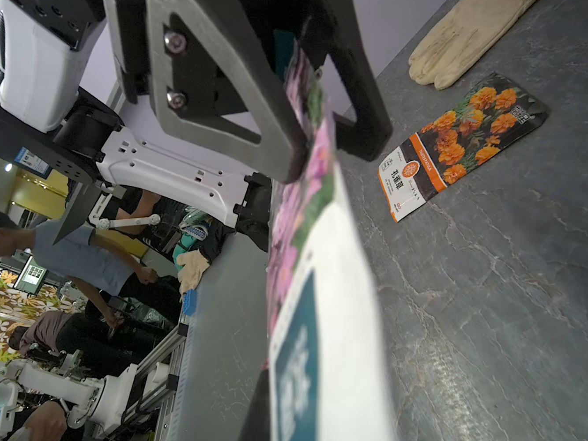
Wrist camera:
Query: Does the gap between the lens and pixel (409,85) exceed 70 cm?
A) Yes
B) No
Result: B
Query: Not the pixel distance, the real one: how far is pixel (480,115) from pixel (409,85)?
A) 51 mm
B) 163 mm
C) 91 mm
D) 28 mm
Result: B
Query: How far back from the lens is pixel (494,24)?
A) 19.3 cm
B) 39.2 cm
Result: B
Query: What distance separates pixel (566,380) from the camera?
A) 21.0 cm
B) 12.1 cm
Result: A
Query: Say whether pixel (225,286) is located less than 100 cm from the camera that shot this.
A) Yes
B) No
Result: A
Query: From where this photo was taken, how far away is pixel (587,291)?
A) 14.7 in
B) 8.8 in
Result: B
